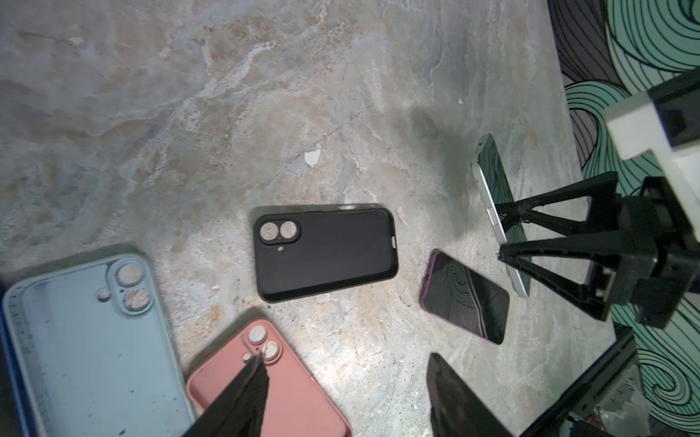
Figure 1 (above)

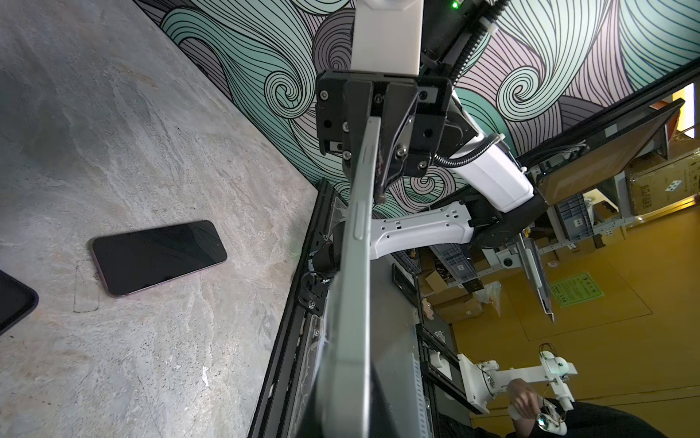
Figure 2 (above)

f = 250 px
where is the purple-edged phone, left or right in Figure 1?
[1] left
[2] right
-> [2] right
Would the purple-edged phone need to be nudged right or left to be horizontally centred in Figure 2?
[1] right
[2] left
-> [1] right
